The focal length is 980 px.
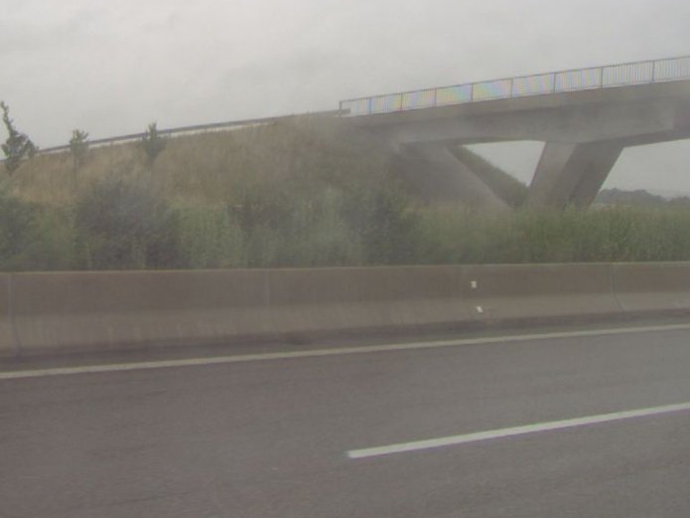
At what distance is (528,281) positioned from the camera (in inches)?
625

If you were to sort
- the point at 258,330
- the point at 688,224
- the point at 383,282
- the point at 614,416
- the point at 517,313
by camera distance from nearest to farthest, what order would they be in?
the point at 614,416
the point at 258,330
the point at 383,282
the point at 517,313
the point at 688,224

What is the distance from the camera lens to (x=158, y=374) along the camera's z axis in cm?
853

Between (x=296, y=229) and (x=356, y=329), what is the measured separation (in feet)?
4.85

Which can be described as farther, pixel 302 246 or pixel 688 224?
pixel 688 224

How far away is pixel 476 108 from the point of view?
186 ft

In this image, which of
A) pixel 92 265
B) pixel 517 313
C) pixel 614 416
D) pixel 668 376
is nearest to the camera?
pixel 614 416

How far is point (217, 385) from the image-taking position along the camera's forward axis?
8243 mm

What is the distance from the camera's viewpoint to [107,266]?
35.4 feet

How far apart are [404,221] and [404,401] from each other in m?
6.95

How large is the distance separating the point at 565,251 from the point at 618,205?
171 cm

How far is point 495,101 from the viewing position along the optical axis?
178 ft

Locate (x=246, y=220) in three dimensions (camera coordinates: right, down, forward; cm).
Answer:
(-128, -48, 1283)

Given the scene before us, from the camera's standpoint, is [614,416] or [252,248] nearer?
[614,416]

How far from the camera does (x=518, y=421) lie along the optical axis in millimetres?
7515

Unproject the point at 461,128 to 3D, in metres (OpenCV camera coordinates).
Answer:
(6.19, -7.00, 57.53)

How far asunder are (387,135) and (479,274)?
153 feet

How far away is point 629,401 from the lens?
28.0 ft

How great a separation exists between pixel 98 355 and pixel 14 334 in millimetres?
969

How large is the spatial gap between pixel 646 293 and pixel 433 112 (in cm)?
4155

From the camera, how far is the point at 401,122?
6041 centimetres

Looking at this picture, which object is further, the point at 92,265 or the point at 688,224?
the point at 688,224

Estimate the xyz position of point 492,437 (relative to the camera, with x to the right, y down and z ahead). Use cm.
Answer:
(92, 112, 690)
